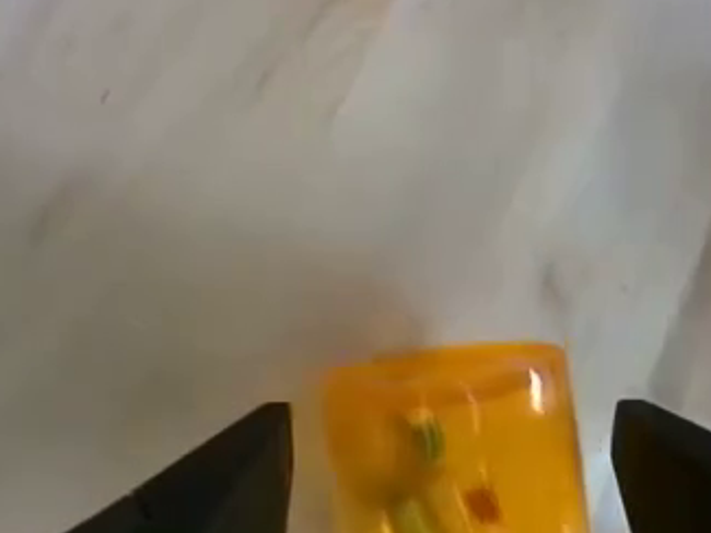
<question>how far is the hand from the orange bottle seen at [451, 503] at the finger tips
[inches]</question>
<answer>0.4 inches.</answer>
